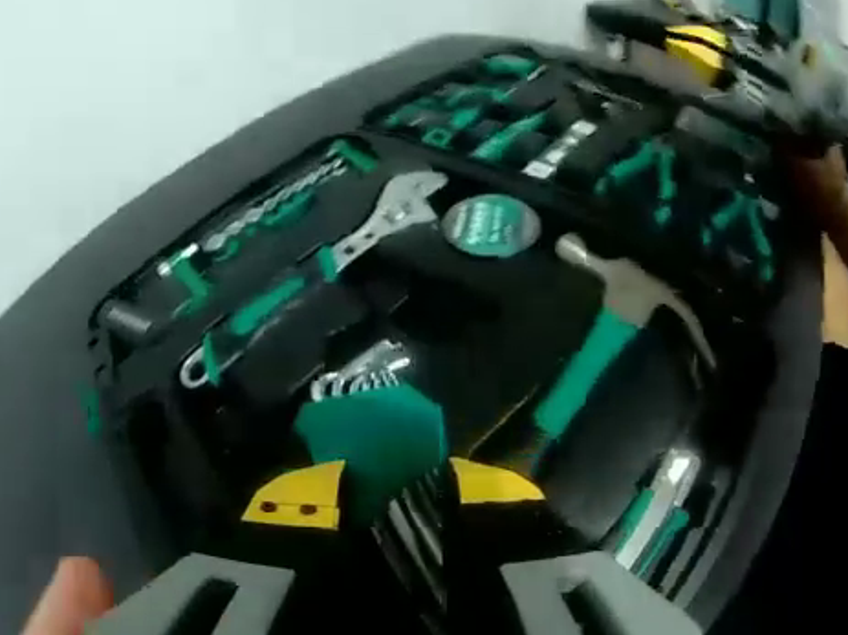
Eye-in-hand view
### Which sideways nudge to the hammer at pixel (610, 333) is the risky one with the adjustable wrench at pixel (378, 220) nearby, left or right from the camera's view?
Left.

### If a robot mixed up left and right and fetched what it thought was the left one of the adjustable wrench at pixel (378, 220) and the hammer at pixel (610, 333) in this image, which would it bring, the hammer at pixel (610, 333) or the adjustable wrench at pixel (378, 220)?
The hammer.

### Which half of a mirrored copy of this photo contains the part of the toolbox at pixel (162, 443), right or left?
Right.

